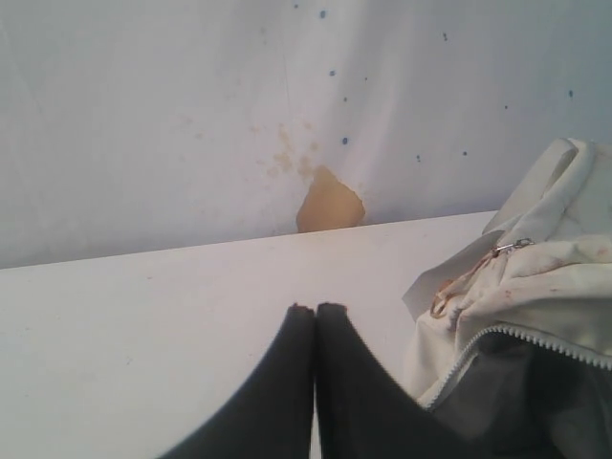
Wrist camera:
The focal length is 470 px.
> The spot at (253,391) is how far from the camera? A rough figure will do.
8 cm
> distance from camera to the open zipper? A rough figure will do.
28 cm
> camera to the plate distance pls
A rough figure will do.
plate not found
